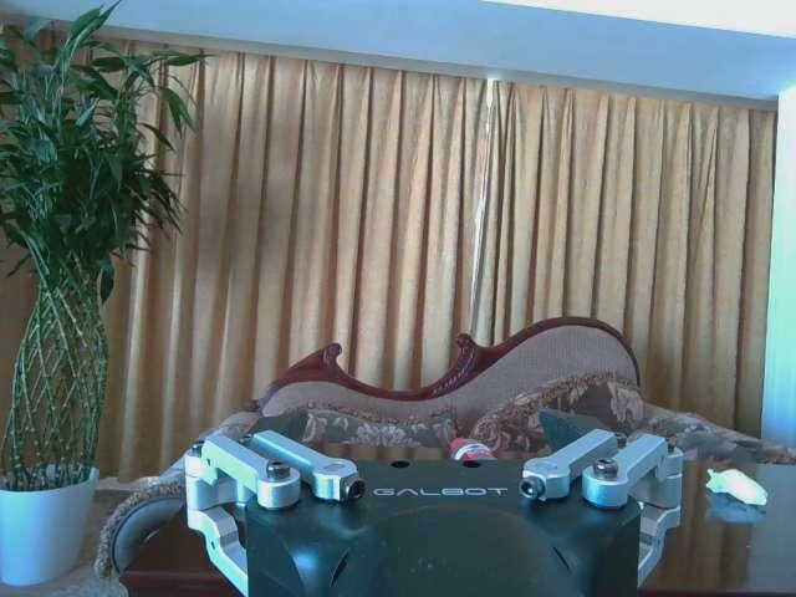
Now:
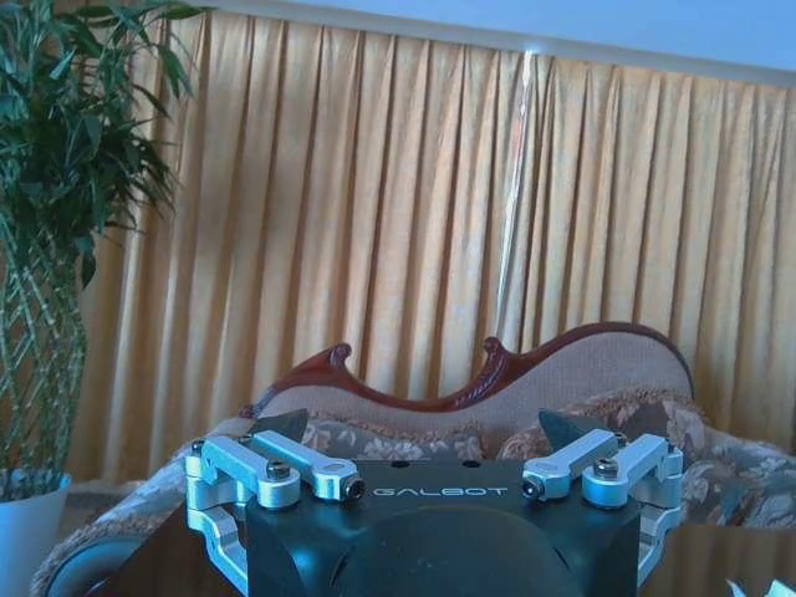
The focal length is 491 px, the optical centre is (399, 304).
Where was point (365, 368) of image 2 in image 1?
[354, 365]
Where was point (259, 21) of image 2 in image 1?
[248, 58]
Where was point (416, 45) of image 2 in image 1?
[390, 75]
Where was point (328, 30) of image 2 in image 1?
[311, 64]
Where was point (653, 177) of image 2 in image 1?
[605, 186]
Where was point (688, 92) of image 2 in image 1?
[633, 110]
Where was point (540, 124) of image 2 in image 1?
[503, 143]
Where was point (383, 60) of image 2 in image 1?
[361, 89]
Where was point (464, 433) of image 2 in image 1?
[441, 416]
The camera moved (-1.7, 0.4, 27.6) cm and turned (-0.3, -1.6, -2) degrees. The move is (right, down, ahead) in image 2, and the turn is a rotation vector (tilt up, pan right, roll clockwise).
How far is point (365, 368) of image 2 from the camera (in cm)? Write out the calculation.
Match in image 1: (354, 365)
Lens distortion: small
Corrected for the turn = (354, 365) rotated by (0.3, 1.6, 2) degrees = (366, 361)
Disparity in y = 361 - 368 = -7 px, too small to triangulate
Depth by eye ≈ 237.5 cm
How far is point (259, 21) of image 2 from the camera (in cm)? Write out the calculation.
Match in image 1: (248, 58)
Lens distortion: small
Corrected for the turn = (248, 58) rotated by (0.3, 1.6, 2) degrees = (271, 52)
Disparity in y = 52 - 21 = 31 px
Pixels from centre = 52 - 304 = -252 px
Depth = (focal length × move down - pixels from centre × move ahead) / disparity = (491 × 0.4 - (-252) × 27.6) / 31 = (196.4 - (-6955.2)) / 31 = 7151.6 / 31 = 230.7 cm
